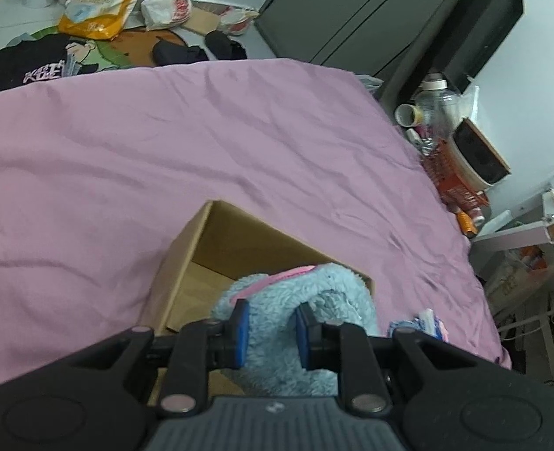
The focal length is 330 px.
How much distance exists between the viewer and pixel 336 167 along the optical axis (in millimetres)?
469

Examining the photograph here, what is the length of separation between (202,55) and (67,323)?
42.67 inches

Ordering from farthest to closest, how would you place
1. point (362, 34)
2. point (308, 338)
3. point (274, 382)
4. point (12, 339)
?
point (362, 34) > point (12, 339) > point (274, 382) > point (308, 338)

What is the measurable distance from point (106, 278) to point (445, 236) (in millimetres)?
576

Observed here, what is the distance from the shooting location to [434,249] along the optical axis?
537 mm

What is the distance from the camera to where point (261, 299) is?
0.141 m

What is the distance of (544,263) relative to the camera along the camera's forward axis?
2.386 ft

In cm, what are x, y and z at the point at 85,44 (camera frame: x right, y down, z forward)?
(-62.5, -59.7, 81.4)

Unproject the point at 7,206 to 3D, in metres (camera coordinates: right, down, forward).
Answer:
(-0.239, -0.018, 0.216)

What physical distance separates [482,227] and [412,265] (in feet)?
1.764

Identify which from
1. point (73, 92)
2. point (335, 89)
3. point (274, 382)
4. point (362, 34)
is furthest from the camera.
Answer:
point (362, 34)

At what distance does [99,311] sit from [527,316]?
1.109 metres

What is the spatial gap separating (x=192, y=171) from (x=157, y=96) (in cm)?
11.1

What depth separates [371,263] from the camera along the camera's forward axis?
42.3cm

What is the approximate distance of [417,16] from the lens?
92.4 centimetres

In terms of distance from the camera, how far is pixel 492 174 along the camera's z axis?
22.81 inches

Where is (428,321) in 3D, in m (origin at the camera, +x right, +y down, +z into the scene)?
(0.206, 0.130, 0.397)

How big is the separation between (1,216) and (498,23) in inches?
46.20

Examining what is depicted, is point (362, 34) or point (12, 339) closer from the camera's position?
point (12, 339)

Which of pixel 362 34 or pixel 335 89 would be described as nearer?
pixel 335 89

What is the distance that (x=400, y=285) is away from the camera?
1.431 feet

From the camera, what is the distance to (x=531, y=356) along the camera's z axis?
877 millimetres

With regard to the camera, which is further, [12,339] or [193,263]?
[193,263]
